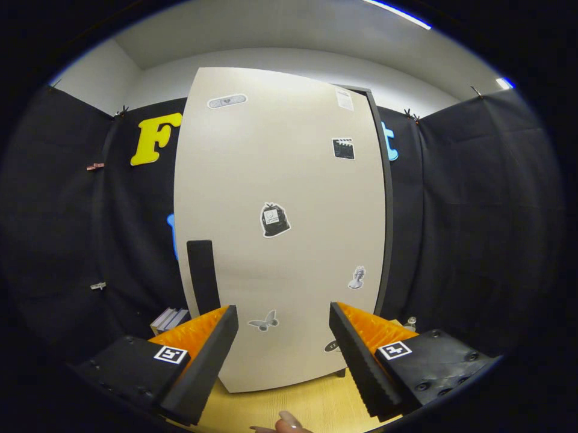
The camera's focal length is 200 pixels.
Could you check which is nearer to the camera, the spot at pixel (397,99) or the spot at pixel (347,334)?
The spot at pixel (347,334).
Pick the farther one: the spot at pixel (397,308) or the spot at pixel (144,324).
The spot at pixel (397,308).
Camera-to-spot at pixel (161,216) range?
Approximately 692 millimeters.
